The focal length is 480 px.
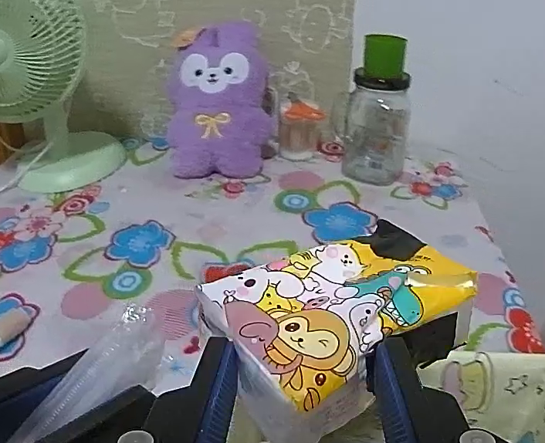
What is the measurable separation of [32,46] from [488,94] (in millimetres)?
647

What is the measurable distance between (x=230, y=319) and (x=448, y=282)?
0.210 ft

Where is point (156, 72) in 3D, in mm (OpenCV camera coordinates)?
(-184, -232, 706)

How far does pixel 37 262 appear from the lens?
474 millimetres

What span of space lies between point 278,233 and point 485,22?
1.474ft

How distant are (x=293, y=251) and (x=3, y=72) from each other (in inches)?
15.65

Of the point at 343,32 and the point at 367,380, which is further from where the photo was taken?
the point at 343,32

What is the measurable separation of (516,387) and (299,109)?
46.8 cm

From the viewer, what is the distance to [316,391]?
0.343 ft

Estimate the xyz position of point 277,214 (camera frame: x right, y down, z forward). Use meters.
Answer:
(0.006, -0.008, 0.551)

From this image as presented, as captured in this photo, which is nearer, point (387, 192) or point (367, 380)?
point (367, 380)

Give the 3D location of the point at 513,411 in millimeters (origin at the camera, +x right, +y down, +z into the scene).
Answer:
(145, 116, 246)

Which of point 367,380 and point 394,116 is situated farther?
point 394,116

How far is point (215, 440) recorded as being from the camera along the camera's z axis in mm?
92

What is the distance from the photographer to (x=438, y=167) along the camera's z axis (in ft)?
2.160

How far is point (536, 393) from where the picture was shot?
23.9cm

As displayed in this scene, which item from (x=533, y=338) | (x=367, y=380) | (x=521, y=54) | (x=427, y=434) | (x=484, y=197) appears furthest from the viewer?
(x=484, y=197)

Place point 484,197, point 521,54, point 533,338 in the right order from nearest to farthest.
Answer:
1. point 533,338
2. point 521,54
3. point 484,197

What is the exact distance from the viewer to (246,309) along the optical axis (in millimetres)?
124

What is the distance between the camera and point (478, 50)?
640mm

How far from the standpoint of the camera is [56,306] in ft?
1.365

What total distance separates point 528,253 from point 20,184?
88.7cm

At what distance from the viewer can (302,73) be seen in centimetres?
69.2
